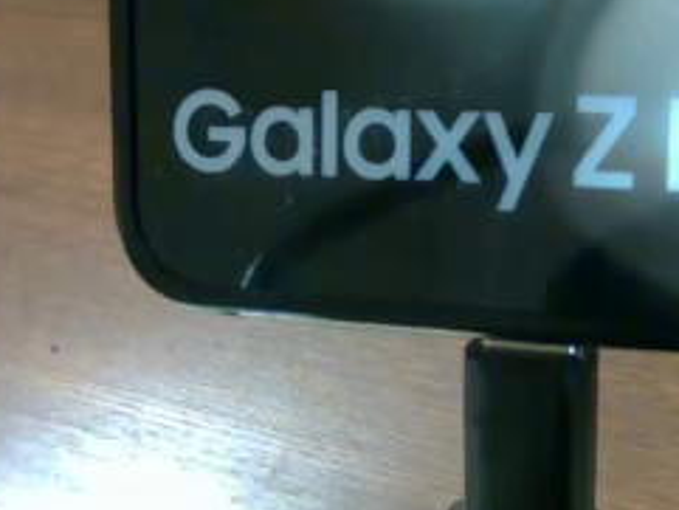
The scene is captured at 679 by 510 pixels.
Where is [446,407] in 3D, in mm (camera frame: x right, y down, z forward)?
(40, 55, 336)

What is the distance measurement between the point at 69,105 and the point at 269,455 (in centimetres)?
19.3

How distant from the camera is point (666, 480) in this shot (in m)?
0.29

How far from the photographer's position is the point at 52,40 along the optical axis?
466mm

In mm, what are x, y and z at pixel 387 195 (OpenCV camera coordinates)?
(4, -5, 70)

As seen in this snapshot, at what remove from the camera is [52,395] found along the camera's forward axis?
44.6 cm

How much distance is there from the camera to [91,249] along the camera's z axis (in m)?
0.44

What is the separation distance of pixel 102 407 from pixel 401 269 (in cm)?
37.7

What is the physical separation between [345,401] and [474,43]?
0.30 m

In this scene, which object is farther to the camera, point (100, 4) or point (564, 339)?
point (100, 4)

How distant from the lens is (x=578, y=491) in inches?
2.91

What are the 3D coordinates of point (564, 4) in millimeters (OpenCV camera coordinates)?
(16, -18, 63)

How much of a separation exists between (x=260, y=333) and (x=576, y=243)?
0.33 meters

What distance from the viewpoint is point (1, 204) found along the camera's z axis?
0.47 meters

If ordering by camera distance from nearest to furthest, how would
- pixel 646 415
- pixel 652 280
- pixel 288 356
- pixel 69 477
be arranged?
1. pixel 652 280
2. pixel 646 415
3. pixel 288 356
4. pixel 69 477

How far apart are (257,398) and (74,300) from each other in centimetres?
11.0

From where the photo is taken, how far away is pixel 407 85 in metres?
0.07

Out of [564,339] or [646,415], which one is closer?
[564,339]

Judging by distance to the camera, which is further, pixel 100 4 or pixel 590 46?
pixel 100 4

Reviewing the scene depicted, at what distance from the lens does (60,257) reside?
1.476 ft

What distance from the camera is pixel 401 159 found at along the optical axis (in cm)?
7.0

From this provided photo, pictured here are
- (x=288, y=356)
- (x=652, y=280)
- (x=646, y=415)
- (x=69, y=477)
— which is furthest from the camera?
(x=69, y=477)
